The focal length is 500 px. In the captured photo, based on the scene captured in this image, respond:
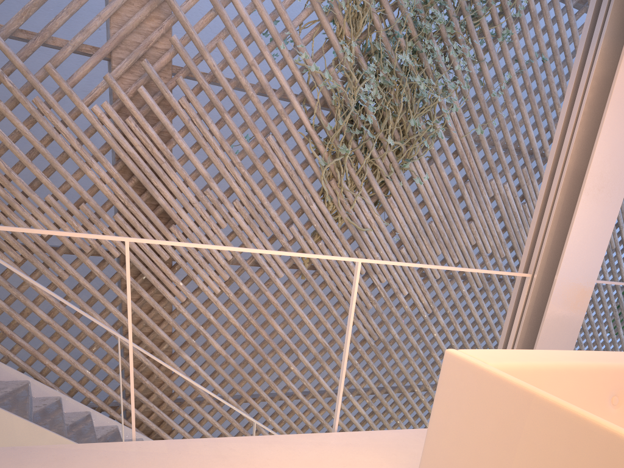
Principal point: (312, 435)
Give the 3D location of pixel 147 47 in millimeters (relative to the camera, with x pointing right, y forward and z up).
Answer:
(-687, 2089, 1616)

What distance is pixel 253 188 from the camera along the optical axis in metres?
2.44

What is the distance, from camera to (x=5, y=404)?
205cm

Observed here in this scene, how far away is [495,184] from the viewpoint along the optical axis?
3042mm

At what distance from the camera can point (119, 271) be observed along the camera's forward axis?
2.33 metres

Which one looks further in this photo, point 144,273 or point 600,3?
point 144,273

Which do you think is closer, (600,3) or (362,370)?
(600,3)

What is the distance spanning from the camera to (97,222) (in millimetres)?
2212

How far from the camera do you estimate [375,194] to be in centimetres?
276

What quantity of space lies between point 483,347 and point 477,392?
9.50ft

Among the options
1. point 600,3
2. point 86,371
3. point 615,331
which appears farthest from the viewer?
point 615,331

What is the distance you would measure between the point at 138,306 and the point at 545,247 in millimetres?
1855

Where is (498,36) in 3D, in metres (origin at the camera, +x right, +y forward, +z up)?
(1.00, 2.69, 2.14)

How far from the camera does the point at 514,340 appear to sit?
5.15ft

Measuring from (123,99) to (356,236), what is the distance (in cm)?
128

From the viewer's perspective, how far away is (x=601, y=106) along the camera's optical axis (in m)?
1.32

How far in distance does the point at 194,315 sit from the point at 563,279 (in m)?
1.81

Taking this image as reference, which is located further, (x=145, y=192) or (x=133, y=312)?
(x=133, y=312)

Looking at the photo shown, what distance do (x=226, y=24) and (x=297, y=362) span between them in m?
1.60

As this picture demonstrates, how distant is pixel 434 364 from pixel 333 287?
3.42 feet

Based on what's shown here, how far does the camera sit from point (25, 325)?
225 centimetres

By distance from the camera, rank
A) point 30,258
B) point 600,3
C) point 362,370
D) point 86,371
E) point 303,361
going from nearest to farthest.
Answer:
point 600,3 → point 30,258 → point 86,371 → point 303,361 → point 362,370

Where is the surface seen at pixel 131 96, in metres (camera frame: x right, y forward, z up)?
(-0.77, 2.13, 1.44)
